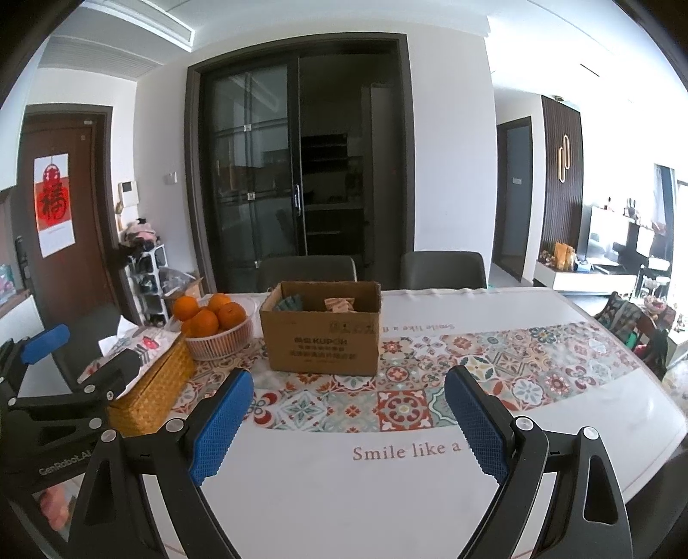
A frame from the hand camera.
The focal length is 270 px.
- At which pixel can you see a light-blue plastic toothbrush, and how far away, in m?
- No light-blue plastic toothbrush in view, so I can't say.
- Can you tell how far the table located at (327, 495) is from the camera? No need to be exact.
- It's about 0.3 meters away.
